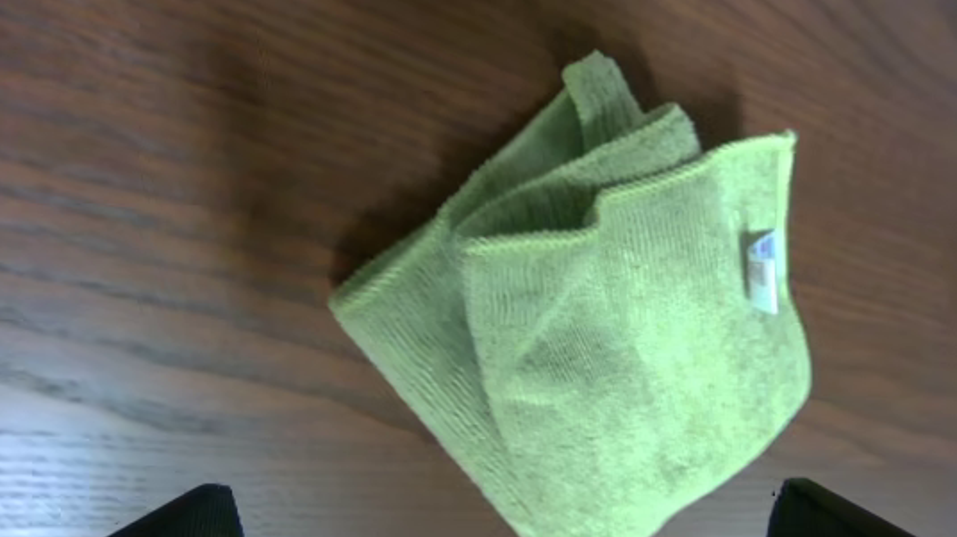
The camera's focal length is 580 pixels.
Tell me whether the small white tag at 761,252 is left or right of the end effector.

Right.

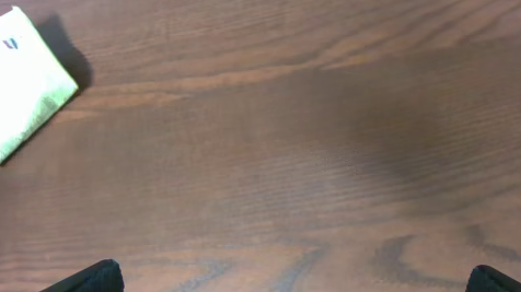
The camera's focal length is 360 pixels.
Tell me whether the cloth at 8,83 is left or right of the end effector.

Left.

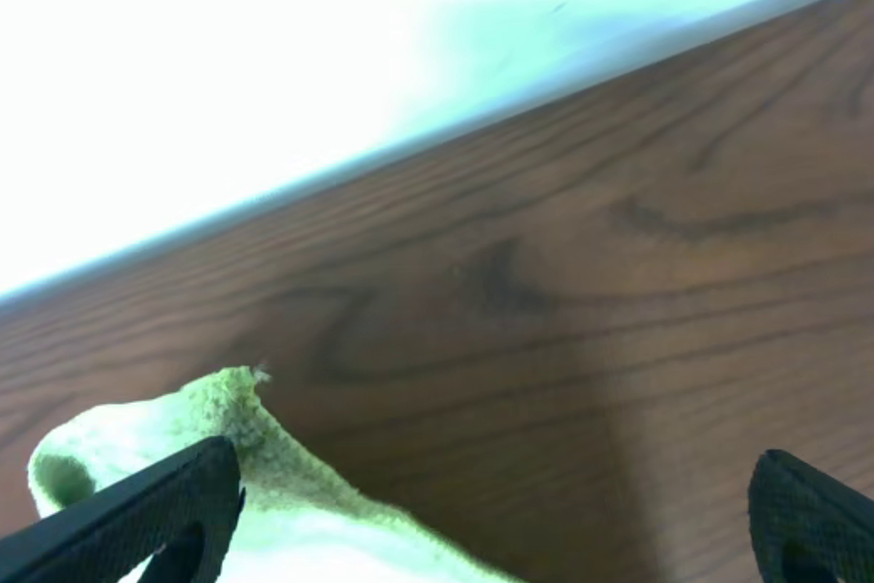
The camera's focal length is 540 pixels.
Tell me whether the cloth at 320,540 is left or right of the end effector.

Left.

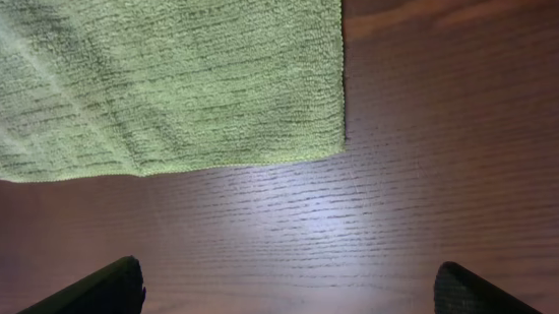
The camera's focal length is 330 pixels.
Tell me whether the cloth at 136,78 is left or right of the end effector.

Left.

